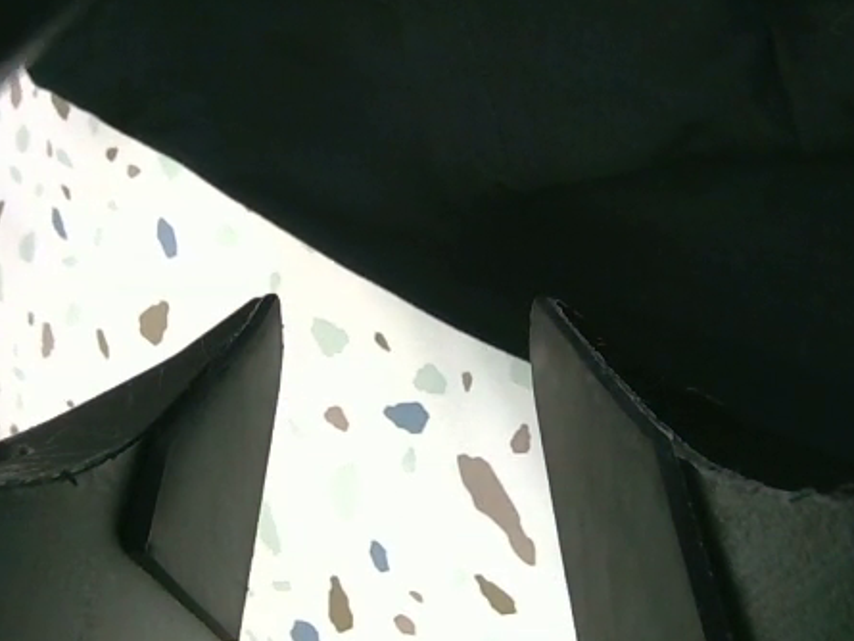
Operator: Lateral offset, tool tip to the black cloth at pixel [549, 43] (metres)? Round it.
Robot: Estimate: 0.03 meters to the right.
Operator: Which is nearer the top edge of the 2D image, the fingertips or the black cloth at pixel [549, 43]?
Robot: The black cloth at pixel [549, 43] is nearer the top of the 2D image than the fingertips.
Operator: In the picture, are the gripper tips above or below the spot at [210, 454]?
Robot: In the picture, the gripper tips are above the spot at [210, 454].
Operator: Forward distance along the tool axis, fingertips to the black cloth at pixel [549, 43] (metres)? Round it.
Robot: 0.05 meters more.
